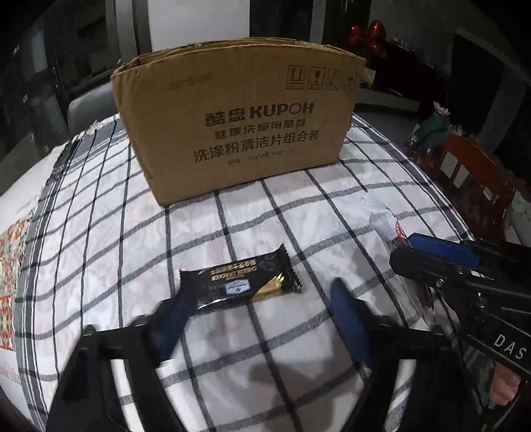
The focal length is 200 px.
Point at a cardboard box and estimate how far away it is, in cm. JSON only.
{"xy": [239, 132], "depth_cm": 16.8}
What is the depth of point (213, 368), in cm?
12.1
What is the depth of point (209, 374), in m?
0.118
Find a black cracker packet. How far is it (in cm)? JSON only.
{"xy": [240, 282], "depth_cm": 15.2}
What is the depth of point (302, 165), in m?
0.236
